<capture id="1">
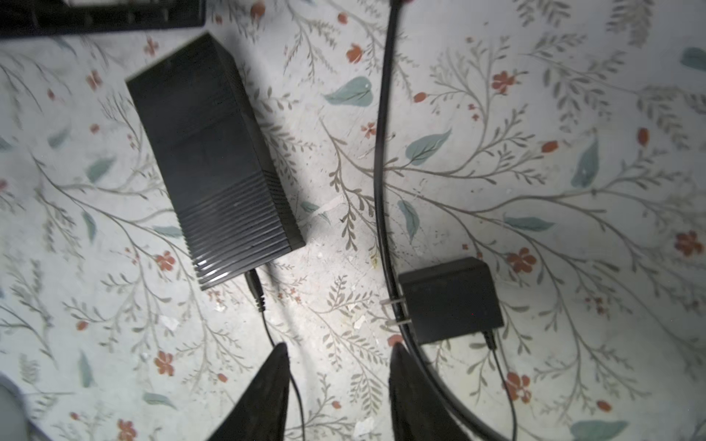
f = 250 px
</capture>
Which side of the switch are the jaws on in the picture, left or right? right
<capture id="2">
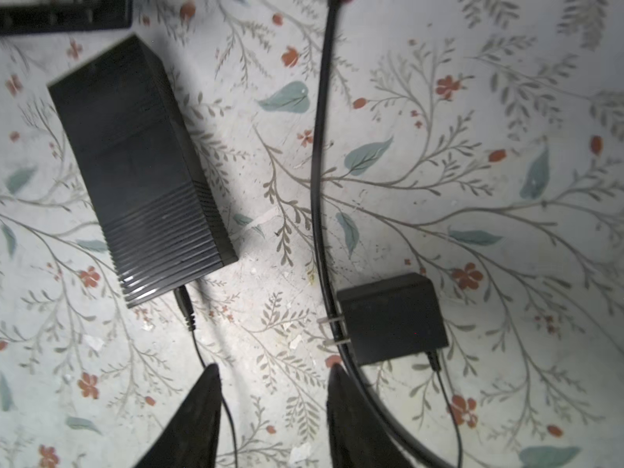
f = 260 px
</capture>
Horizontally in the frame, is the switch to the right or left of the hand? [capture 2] left
